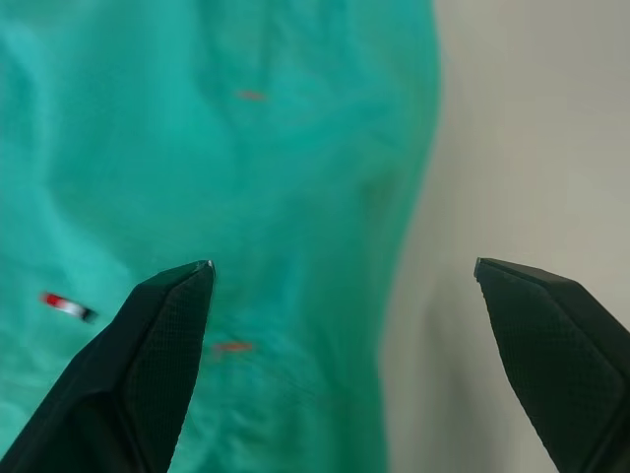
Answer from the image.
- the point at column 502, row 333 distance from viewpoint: 92 mm.
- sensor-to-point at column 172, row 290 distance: 77 mm.
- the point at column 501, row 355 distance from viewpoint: 93 mm.
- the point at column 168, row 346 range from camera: 72 mm.
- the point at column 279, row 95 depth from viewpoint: 159 mm.
